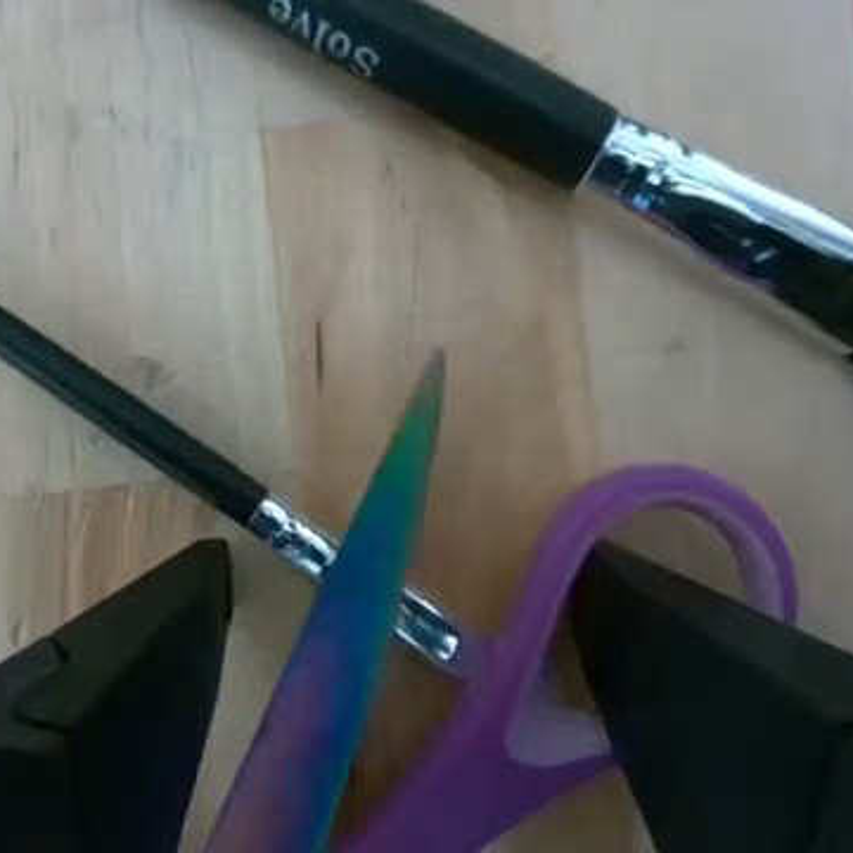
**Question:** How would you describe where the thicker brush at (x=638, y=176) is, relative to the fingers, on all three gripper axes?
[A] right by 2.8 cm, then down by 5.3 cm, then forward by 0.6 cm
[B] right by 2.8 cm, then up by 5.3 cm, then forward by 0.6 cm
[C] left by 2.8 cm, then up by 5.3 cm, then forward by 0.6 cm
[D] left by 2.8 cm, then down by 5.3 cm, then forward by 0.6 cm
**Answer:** B

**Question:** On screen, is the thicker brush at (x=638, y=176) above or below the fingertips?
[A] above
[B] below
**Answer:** A

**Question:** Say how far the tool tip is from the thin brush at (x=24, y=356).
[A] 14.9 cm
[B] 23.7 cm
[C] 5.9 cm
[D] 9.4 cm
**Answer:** C

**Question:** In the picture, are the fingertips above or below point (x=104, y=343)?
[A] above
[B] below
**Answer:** B

